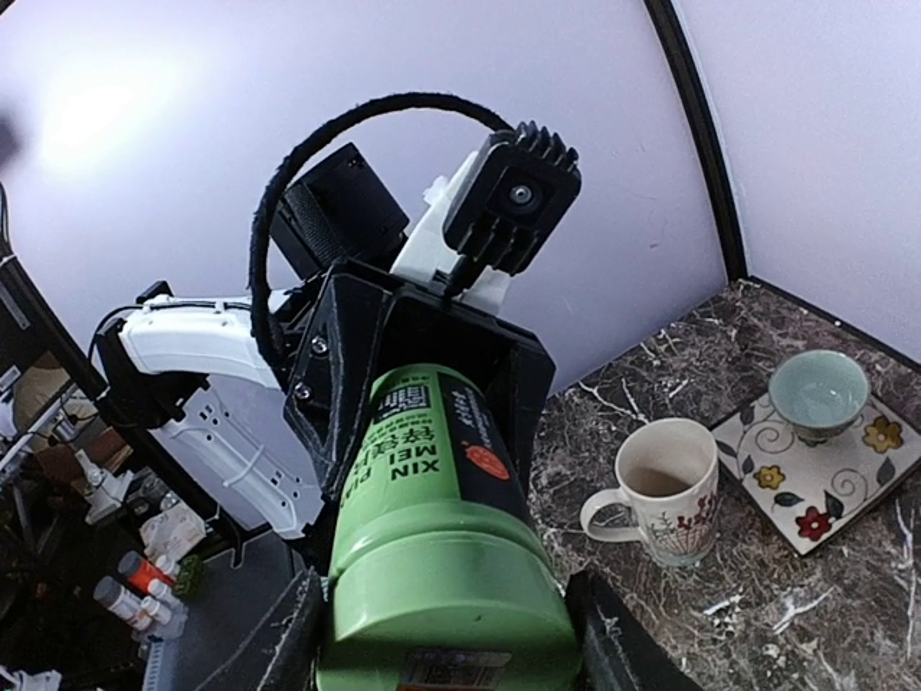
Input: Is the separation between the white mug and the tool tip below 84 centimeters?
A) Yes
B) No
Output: A)
